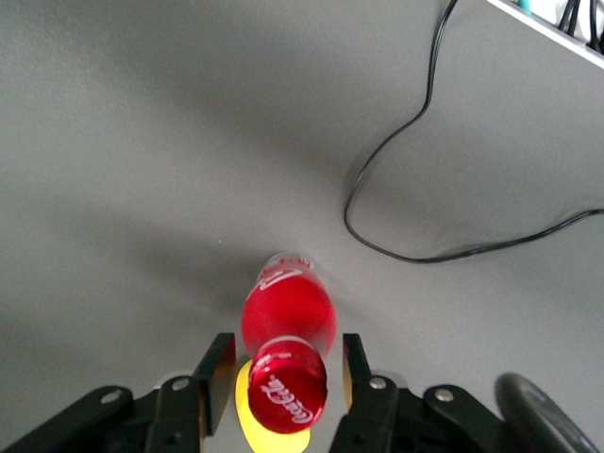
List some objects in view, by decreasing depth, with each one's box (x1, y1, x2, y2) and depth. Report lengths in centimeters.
1. thin black cable: [567, 0, 581, 37]; 30.1 cm
2. red Coca-Cola bottle: [242, 252, 337, 433]; 15.5 cm

